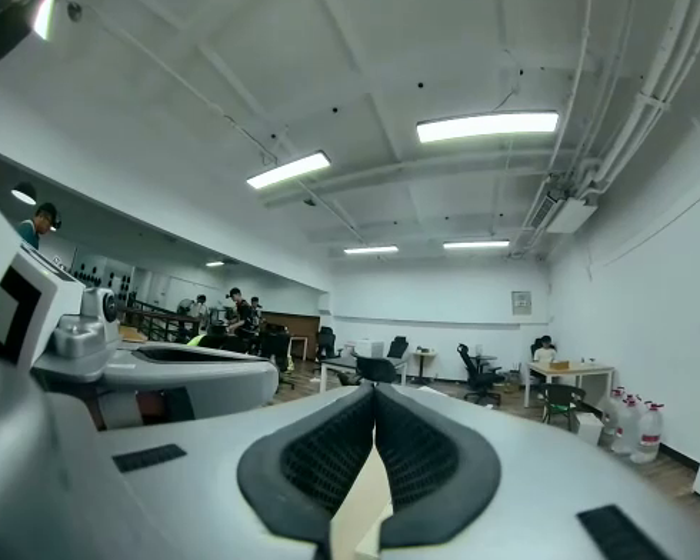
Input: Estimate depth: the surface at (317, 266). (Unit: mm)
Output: 5930 millimetres
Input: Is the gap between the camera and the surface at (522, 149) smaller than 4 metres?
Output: yep
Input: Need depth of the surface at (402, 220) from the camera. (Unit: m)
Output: 4.423 metres
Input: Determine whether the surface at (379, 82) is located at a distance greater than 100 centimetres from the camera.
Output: yep
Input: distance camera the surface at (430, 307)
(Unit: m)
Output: 5.133 metres
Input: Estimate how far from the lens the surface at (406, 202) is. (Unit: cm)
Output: 380.9 centimetres
